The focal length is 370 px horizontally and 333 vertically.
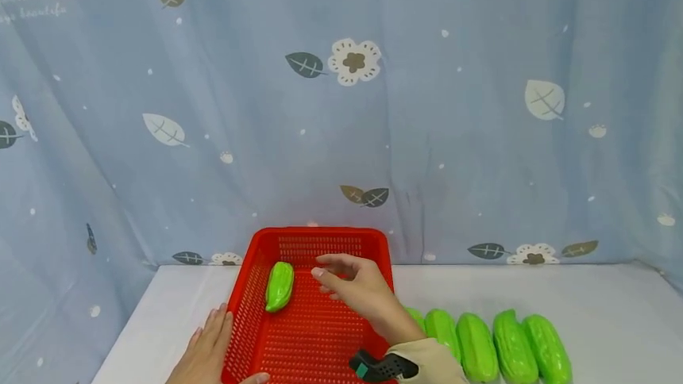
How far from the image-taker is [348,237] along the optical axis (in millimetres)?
742

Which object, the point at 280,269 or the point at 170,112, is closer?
the point at 170,112

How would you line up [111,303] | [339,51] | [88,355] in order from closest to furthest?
[339,51]
[88,355]
[111,303]

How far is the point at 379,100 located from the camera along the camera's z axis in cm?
58.0

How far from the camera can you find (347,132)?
62.2 cm

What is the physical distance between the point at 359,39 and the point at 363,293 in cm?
38.9

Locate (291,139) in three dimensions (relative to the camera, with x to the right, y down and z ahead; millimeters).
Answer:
(-88, -101, 631)

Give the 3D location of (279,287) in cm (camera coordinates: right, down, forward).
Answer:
(-11.7, 19.6, 69.9)

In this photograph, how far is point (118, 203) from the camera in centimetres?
69.6

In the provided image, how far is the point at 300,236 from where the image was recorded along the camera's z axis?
74.8 cm

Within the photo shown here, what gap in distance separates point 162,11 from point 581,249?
869 millimetres

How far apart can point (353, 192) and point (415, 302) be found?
0.826ft

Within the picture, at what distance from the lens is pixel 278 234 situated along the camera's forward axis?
0.749 m

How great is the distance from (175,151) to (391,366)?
494 millimetres

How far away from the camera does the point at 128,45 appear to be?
512 millimetres

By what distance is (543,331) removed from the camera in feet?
2.081

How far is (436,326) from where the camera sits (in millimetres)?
644

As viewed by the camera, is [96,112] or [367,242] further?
[367,242]

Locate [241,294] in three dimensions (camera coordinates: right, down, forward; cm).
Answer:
(-17.0, 19.1, 62.1)

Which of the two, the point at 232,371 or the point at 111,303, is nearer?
the point at 232,371

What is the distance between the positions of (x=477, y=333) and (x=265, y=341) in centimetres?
34.0

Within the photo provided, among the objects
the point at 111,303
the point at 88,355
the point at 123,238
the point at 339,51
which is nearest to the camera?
the point at 339,51

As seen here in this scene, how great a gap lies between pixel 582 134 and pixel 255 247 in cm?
59.6
